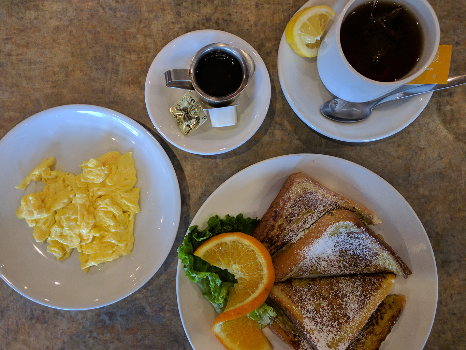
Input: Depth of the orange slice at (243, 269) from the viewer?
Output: 0.333 metres
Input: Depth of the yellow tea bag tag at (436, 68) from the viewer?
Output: 0.295 metres
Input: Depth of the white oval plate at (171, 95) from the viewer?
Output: 0.345 metres
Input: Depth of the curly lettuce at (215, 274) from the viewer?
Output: 0.336 metres
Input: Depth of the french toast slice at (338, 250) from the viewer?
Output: 0.345 metres
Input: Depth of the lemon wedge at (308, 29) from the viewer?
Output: 0.296 metres
